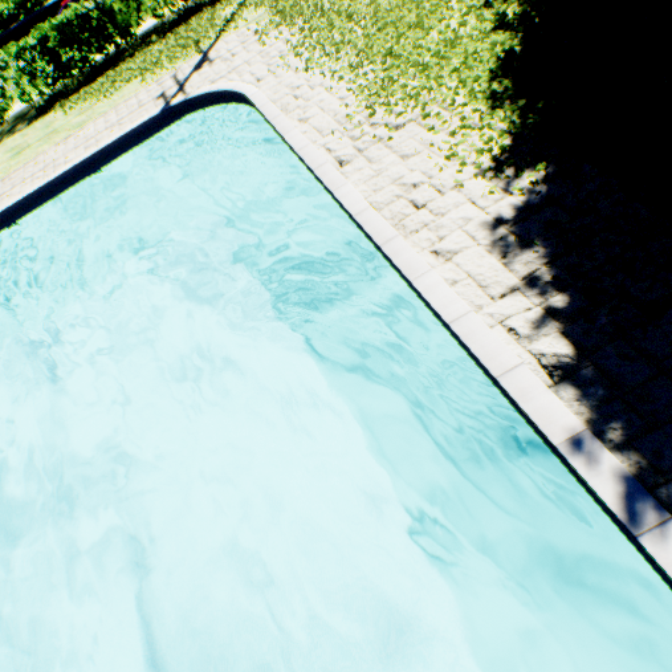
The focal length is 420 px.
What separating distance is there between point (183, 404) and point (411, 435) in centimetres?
500

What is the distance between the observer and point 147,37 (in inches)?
650

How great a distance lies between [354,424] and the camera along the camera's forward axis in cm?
726

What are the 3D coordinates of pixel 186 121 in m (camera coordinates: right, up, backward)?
(-4.20, 5.97, -12.02)

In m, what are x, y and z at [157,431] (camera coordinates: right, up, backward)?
(-3.80, -2.04, -8.75)

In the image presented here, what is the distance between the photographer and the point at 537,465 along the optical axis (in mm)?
4749

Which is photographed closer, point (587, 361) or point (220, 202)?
point (587, 361)

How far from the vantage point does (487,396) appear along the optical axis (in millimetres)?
5148

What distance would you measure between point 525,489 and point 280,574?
372 centimetres

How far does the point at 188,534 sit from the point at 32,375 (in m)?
8.09

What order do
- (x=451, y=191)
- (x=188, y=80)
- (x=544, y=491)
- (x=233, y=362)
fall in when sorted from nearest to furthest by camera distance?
(x=544, y=491)
(x=451, y=191)
(x=233, y=362)
(x=188, y=80)

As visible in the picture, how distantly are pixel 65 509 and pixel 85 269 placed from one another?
8.25 meters

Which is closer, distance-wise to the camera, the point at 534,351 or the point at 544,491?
the point at 534,351

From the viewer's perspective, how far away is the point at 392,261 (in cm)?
565

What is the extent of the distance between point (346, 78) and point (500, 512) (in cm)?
865

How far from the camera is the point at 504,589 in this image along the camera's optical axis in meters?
5.15

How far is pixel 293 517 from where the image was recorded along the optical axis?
21.6ft

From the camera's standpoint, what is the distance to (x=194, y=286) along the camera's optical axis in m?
11.6

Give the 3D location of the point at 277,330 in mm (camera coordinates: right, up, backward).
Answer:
(-1302, 99, -9362)

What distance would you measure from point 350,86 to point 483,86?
2851 millimetres

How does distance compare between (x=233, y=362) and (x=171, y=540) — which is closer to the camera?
(x=171, y=540)

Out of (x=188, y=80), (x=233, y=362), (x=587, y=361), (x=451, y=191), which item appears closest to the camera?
(x=587, y=361)

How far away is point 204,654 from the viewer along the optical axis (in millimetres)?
5777
